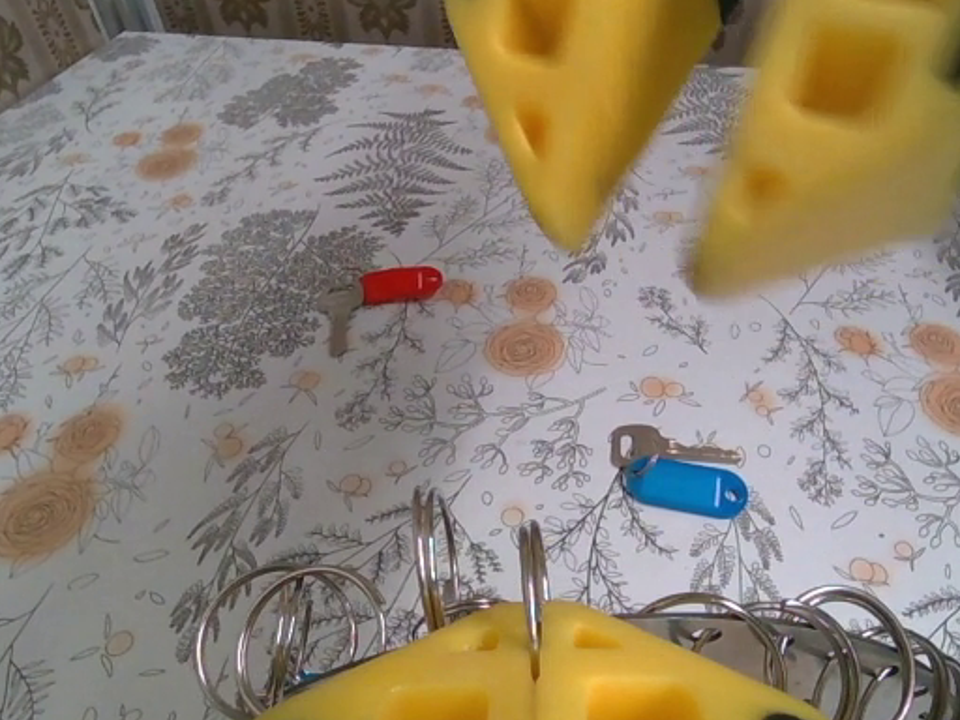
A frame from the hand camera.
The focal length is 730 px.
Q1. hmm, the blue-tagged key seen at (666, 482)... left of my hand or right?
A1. right

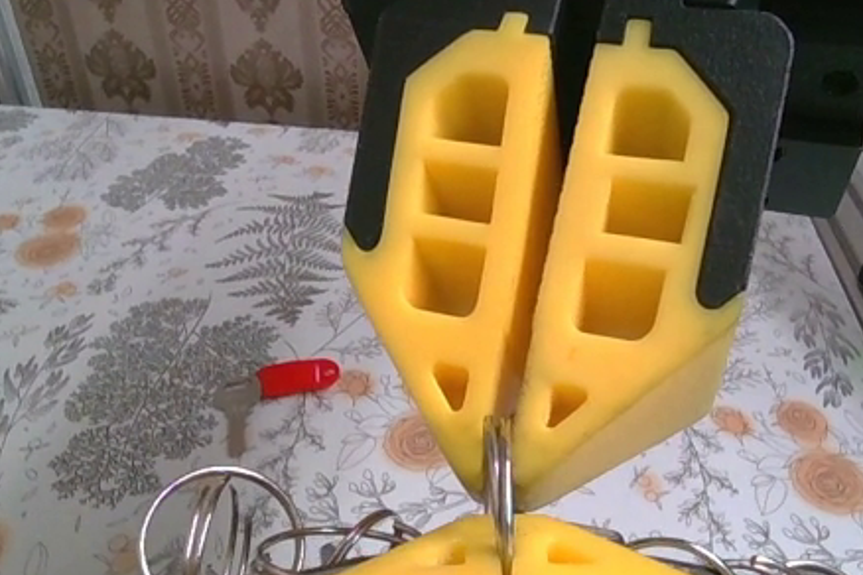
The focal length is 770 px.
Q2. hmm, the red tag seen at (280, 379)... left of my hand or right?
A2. left

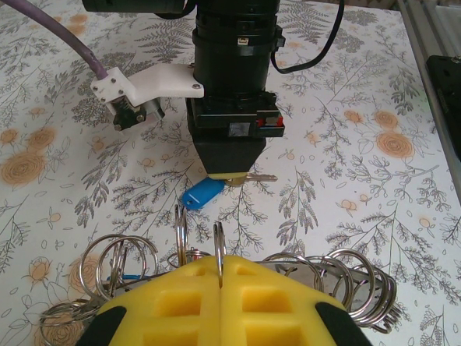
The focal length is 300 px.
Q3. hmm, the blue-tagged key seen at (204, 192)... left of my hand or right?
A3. left

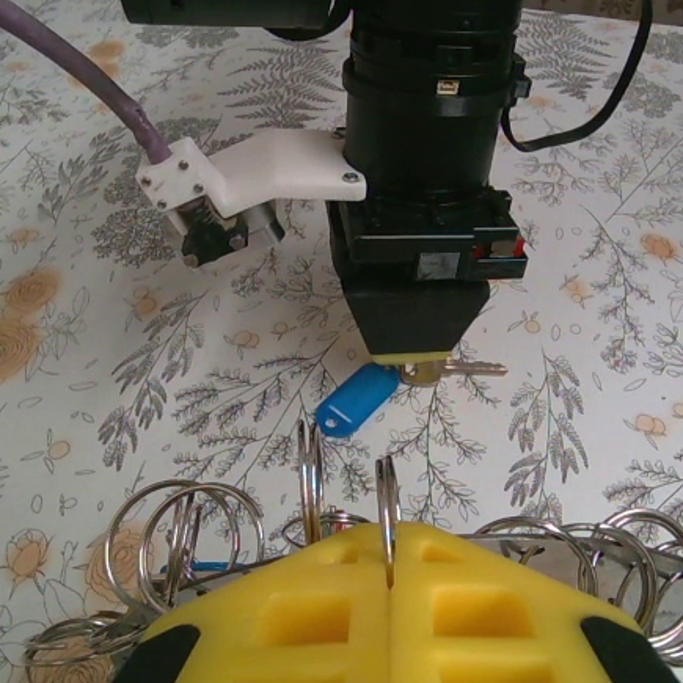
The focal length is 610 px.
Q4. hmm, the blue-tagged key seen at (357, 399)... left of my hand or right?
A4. left

